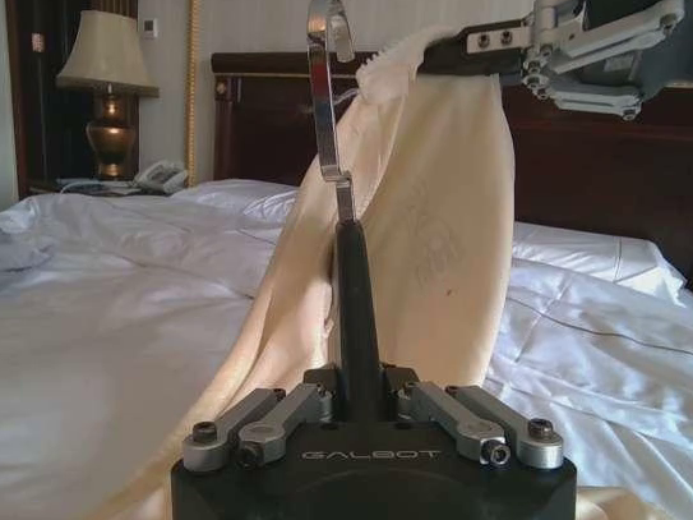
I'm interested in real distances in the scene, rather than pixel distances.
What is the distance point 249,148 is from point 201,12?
674 mm

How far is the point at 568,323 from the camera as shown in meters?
0.787

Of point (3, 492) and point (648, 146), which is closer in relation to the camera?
point (3, 492)

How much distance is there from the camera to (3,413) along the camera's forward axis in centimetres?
47.8

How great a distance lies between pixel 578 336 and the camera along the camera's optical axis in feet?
2.462

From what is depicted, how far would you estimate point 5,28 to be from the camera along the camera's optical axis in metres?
2.962

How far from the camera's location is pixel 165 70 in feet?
7.818

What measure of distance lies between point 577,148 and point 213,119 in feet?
5.047

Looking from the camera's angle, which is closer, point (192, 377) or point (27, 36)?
point (192, 377)

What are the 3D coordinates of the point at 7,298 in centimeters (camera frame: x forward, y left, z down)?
(79.5, 55.5, 6.2)

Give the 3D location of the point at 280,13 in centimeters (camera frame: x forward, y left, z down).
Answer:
(202.7, 27.0, -100.1)

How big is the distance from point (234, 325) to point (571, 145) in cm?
126.4

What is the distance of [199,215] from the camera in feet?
4.530

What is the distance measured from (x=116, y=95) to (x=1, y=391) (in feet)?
6.856

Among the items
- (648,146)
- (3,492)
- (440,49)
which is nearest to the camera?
(440,49)

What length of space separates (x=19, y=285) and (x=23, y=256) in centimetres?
5.4

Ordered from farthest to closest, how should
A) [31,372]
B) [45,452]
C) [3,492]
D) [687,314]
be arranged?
1. [687,314]
2. [31,372]
3. [45,452]
4. [3,492]

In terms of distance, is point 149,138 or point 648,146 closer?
point 648,146

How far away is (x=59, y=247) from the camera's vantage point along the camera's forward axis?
1.114 metres

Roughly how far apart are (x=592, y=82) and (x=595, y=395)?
0.496m

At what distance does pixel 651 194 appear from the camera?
1.481 meters

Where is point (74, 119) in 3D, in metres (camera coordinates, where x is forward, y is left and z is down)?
(3.248, 1.800, -0.931)

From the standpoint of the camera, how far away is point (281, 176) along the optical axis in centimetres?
211.0
